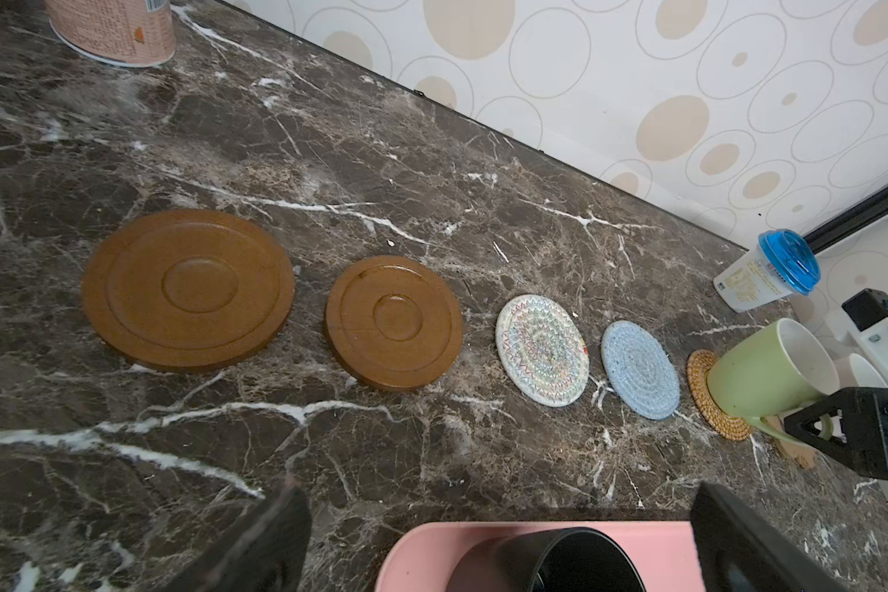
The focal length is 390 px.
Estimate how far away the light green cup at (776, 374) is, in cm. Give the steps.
True size ≈ 11.5 cm
Endpoints: (746, 420), (806, 330)
Size in pixels = √((806 − 746)² + (420 − 330)²) = 108 px
Distance from the camera = focal length × true size ÷ size in pixels = 390 × 11.5 ÷ 108 = 41.5 cm
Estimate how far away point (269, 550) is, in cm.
7.9
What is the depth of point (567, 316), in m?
0.411
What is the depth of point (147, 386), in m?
0.222
